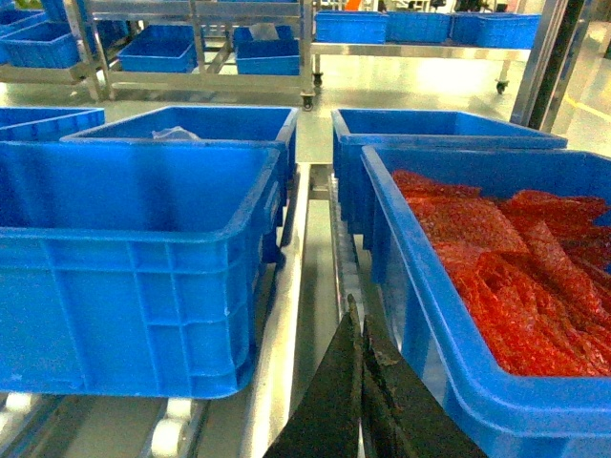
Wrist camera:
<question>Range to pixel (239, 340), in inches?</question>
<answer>13.2 inches.</answer>
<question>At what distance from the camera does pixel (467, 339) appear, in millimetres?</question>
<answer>174 millimetres.</answer>
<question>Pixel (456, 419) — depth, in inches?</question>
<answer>7.6 inches.</answer>
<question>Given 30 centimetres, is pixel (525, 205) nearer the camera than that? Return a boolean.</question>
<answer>False</answer>
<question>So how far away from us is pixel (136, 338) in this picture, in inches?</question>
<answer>12.0 inches.</answer>
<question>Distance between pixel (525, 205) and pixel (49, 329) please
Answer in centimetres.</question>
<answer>54.4 centimetres.</answer>
